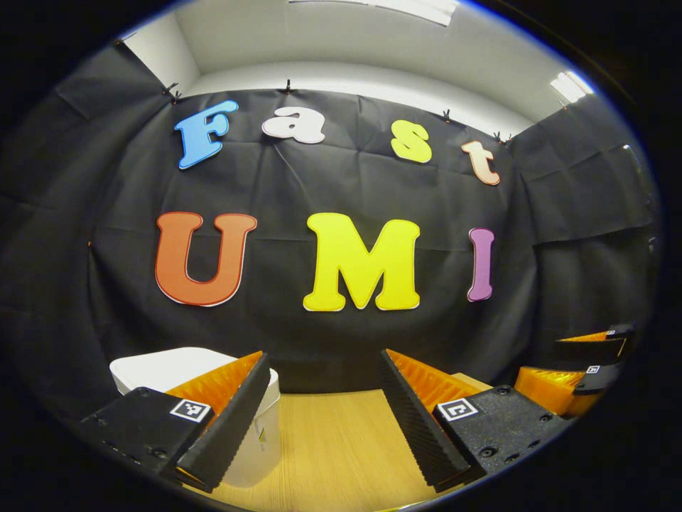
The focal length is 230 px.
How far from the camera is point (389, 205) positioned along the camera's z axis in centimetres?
69.7

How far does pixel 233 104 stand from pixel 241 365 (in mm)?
917

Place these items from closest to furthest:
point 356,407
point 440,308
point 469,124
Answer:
point 356,407
point 440,308
point 469,124

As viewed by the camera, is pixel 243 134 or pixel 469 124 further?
pixel 469 124

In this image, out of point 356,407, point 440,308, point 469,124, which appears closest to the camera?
point 356,407

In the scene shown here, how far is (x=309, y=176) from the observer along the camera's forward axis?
63.1 cm

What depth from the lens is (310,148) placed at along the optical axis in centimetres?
64.6

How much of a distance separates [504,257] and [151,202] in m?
1.22

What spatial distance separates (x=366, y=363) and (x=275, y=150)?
0.79m

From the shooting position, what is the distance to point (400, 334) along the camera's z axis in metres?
0.65

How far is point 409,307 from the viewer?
0.66 metres

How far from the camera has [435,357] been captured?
653mm

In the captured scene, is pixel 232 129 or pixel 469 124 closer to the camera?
pixel 232 129

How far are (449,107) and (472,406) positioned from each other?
1421 mm

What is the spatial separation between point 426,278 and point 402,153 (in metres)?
0.52

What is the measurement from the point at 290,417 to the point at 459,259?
0.75 m

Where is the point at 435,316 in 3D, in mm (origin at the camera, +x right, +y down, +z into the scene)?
(307, 217, 668)

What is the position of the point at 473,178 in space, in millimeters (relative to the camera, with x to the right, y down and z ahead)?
(558, -371, 785)

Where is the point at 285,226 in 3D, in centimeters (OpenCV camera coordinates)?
(-14.7, -9.1, 59.4)

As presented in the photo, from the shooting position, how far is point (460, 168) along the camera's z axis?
2.598 ft

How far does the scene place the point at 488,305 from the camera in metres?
0.68

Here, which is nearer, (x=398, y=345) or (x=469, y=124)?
(x=398, y=345)

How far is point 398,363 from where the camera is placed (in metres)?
0.12
